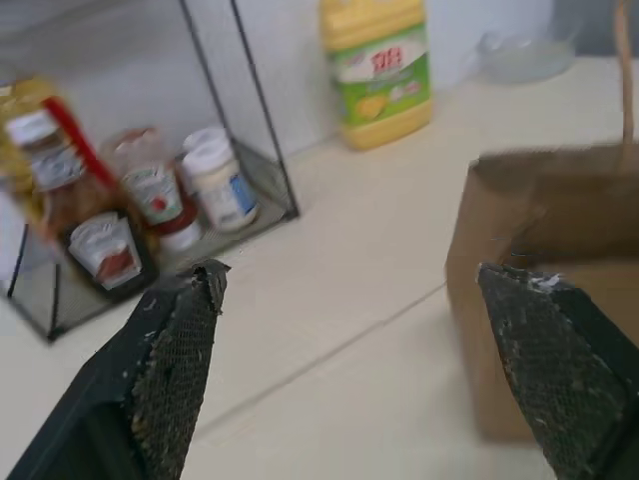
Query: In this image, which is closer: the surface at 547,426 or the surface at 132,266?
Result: the surface at 547,426
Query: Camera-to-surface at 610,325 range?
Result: approximately 2.6 inches
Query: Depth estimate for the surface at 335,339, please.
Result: approximately 12.0 inches
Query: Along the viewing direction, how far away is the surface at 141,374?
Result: approximately 2.4 inches
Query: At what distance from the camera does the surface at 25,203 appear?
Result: approximately 15.4 inches
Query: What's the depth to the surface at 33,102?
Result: approximately 13.4 inches
